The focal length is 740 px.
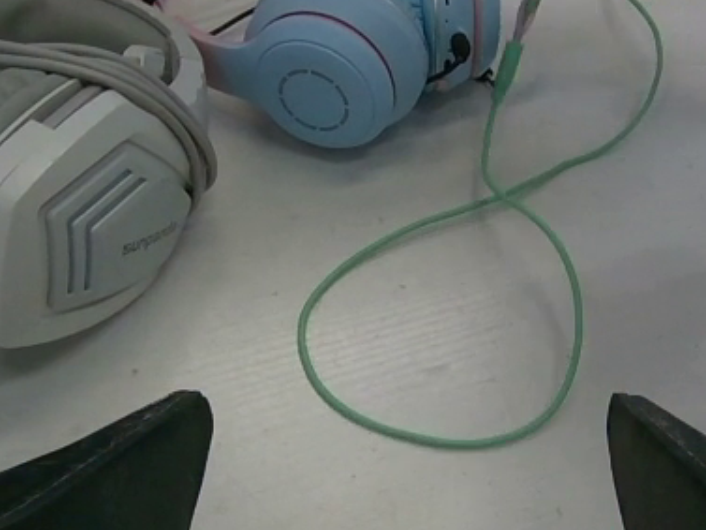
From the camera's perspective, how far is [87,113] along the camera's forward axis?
0.258 meters

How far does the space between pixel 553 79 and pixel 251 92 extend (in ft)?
0.593

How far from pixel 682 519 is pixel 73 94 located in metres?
0.238

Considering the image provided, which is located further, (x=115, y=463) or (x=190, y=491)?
(x=190, y=491)

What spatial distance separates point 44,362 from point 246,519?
4.19 inches

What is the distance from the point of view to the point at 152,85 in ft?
0.932

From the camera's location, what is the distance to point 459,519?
28.0 cm

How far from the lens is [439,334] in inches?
12.87

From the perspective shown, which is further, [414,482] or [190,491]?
[414,482]

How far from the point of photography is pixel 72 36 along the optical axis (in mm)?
374

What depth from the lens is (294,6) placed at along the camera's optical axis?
332 mm

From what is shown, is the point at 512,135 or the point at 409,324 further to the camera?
the point at 512,135

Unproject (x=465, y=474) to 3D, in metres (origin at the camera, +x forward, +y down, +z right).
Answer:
(0.290, 0.085, 0.046)

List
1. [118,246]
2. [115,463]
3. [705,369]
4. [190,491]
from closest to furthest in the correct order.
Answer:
[115,463]
[190,491]
[118,246]
[705,369]

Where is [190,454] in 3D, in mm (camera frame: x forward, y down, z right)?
(143, 37, -31)

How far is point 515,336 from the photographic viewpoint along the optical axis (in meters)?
0.329

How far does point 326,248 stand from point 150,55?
10.9 cm

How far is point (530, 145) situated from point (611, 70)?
0.289ft

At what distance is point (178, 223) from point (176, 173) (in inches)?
0.91

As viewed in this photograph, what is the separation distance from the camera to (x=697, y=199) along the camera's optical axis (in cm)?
38.4

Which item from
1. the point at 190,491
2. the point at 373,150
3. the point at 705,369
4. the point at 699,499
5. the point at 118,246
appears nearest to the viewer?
the point at 699,499

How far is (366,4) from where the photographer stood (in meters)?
0.329

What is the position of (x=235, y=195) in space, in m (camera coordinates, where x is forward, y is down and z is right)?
(0.364, -0.032, -0.055)
